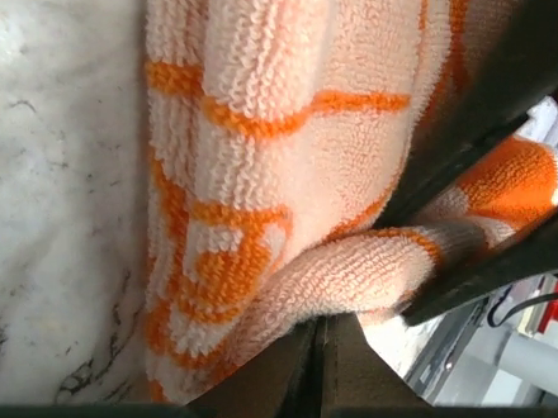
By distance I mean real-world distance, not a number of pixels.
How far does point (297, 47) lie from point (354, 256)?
0.198 feet

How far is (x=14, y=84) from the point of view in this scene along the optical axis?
76 millimetres

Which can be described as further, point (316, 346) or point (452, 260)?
point (452, 260)

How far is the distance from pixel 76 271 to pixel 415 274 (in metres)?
0.083

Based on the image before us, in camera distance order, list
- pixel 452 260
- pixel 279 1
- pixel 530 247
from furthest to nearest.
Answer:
pixel 452 260 → pixel 530 247 → pixel 279 1

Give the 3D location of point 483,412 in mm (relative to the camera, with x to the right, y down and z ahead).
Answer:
(13, 13, 32)

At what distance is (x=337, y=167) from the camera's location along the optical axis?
0.113 m

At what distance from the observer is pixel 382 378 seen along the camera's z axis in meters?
0.087

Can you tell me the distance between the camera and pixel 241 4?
0.249 ft

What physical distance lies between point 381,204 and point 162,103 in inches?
2.54

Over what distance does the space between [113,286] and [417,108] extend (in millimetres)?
79

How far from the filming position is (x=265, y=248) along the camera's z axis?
0.312ft

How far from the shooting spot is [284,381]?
0.287ft

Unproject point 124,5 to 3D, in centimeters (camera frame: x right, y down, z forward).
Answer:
(-2.2, -2.9, 8.5)

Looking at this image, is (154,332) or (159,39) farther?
(154,332)

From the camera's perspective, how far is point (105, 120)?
0.292 feet

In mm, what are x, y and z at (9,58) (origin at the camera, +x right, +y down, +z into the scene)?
(-33, -19, 74)

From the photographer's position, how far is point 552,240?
123 millimetres

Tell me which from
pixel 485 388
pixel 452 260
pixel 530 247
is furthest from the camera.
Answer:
pixel 485 388

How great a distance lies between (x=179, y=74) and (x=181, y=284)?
0.036 metres

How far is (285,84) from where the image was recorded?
8.1cm

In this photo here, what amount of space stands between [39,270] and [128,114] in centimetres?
2.8

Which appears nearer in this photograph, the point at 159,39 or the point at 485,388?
the point at 159,39
